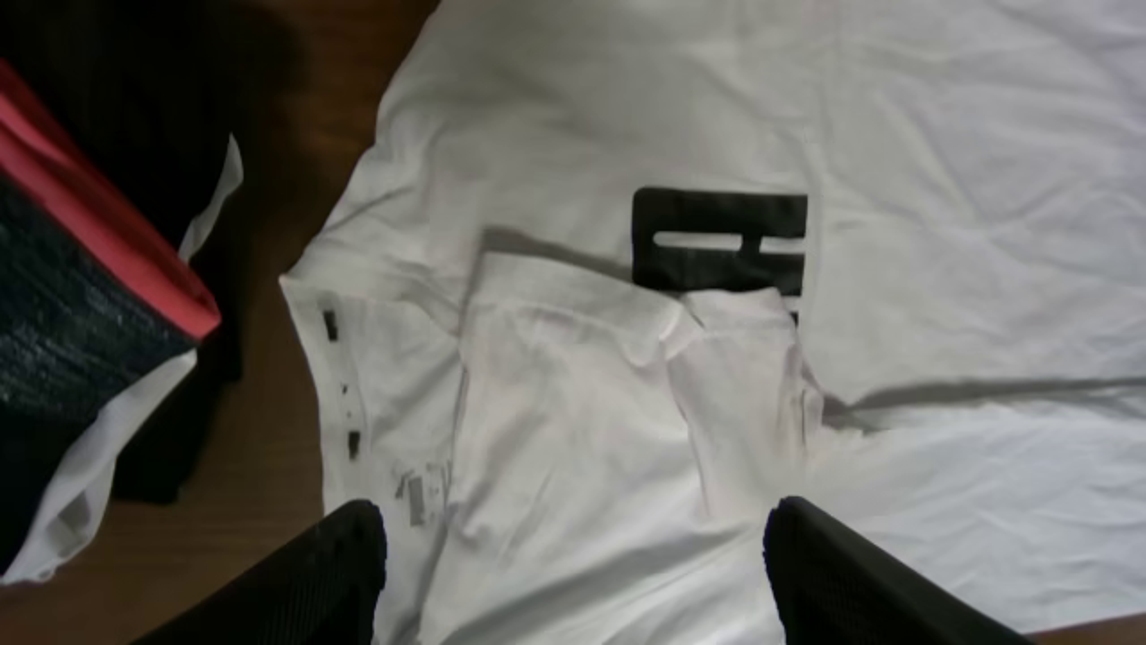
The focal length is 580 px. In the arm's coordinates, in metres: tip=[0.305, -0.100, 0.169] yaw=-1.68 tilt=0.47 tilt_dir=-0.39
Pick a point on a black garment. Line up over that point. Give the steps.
Black garment: at (85, 337)
Going straight down, the gripper lands at: (521, 391)
Offset right in the picture ≈ -0.113 m
Offset up in the picture ≈ 0.029 m
Picture right, in the arm's axes = (cos(yaw), sin(yaw)) = (cos(-1.68), sin(-1.68)) = (-0.109, -0.994)
Picture up, in the arm's axes = (-sin(yaw), cos(yaw)) = (0.994, -0.109)
Move = offset right × picture right + offset up × picture up = -0.113 × (-0.109, -0.994) + 0.029 × (0.994, -0.109) = (0.041, 0.109) m
Target = tip + move = (0.305, -0.100) + (0.041, 0.109) = (0.346, 0.009) m
Distance to move = √(0.041² + 0.109²) = 0.116 m
Lined up before moving (within 0.02 m)? 0.116 ≥ 0.02, so no
